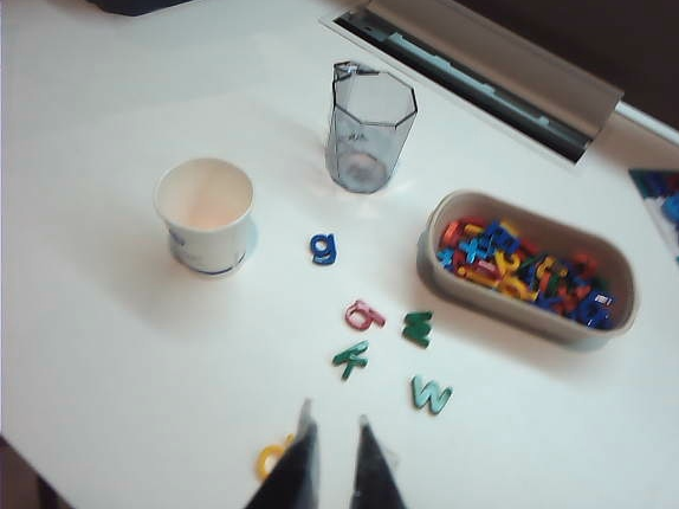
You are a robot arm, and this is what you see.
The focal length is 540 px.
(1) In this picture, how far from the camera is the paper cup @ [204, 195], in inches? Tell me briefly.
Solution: The estimated depth of the paper cup @ [204, 195] from the camera is 17.8 in.
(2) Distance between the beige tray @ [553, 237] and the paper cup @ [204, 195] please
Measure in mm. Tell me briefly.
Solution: The straight-line distance between the beige tray @ [553, 237] and the paper cup @ [204, 195] is 320 mm.
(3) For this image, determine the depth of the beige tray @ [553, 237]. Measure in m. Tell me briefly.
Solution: The camera is separated from the beige tray @ [553, 237] by 0.513 m.
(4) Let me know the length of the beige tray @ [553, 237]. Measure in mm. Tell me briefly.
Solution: Measured along its longest side, the beige tray @ [553, 237] is about 190 mm.
